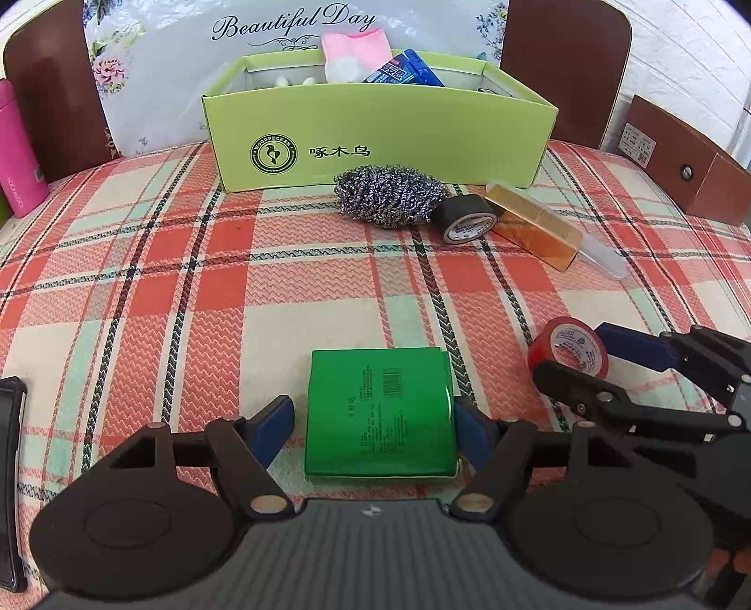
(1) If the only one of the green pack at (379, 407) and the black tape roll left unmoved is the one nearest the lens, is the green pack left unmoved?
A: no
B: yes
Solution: B
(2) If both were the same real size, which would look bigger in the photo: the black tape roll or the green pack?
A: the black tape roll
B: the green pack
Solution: B
